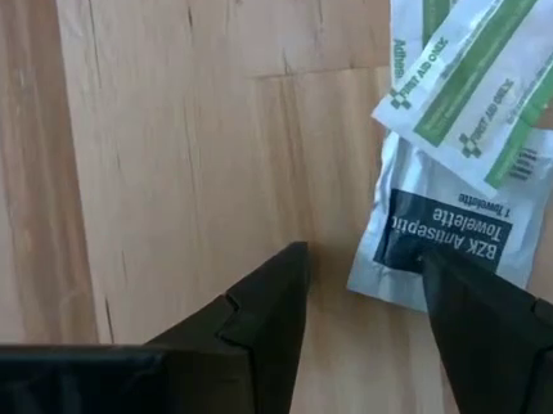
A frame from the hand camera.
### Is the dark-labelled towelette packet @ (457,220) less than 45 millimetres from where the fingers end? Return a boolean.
True

